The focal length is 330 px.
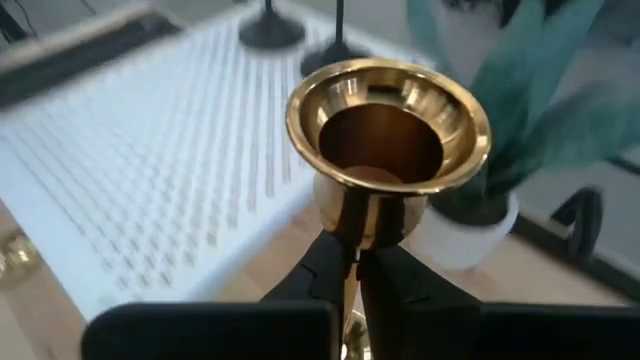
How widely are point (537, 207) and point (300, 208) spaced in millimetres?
307

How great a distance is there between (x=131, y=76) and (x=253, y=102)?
0.400 feet

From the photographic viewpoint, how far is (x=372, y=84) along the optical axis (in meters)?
0.09

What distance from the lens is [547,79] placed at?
0.751 feet

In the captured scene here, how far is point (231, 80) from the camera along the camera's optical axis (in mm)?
289

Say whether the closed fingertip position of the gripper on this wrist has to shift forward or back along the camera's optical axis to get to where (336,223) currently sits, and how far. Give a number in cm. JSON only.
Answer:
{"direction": "back", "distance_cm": 2.6}

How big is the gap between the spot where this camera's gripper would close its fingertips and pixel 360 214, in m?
0.04

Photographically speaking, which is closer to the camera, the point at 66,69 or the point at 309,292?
the point at 309,292

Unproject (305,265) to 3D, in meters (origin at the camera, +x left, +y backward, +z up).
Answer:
(0.004, -0.074, -0.019)

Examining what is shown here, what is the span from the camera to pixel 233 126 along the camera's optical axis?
0.25m

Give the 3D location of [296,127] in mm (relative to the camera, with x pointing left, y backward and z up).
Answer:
(6, -74, 12)

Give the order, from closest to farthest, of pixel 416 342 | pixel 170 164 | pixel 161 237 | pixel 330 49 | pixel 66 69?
pixel 416 342
pixel 161 237
pixel 170 164
pixel 330 49
pixel 66 69

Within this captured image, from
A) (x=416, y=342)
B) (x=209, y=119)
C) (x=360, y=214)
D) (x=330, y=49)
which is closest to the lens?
(x=416, y=342)

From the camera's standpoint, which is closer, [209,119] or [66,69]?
[209,119]

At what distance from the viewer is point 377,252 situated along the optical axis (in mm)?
81

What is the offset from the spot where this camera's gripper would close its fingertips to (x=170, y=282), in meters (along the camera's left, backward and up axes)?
(0.092, -0.067, -0.036)

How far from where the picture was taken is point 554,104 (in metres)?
0.24

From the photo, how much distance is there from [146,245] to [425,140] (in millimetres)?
171

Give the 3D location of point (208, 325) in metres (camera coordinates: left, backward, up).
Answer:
(0.012, -0.034, -0.015)

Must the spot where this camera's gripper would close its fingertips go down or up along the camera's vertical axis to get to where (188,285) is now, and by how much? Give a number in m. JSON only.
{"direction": "down", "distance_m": 0.037}

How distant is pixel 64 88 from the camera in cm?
53.7

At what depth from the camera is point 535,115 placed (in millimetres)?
236

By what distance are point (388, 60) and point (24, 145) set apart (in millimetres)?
283

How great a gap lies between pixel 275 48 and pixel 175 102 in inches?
4.19

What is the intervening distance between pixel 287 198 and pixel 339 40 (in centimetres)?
15.7

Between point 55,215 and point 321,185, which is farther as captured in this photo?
point 55,215

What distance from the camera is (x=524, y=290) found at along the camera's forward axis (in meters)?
0.33
